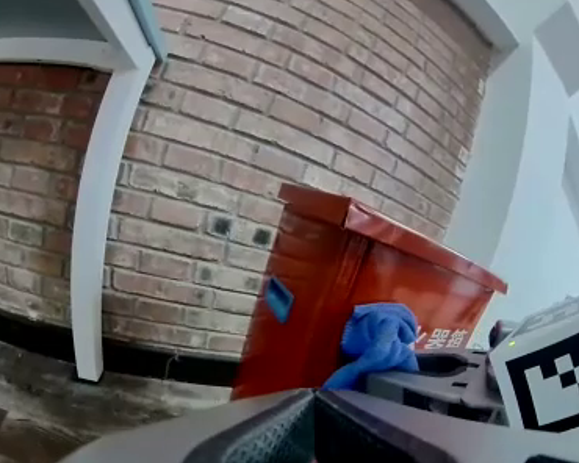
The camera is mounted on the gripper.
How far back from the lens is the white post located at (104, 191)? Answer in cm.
Approx. 40.0 cm

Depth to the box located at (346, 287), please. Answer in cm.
Approx. 19.6 cm

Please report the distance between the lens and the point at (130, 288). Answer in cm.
Approx. 49.1 cm

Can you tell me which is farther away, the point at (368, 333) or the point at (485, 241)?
The point at (485, 241)

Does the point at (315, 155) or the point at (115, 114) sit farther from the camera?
The point at (315, 155)

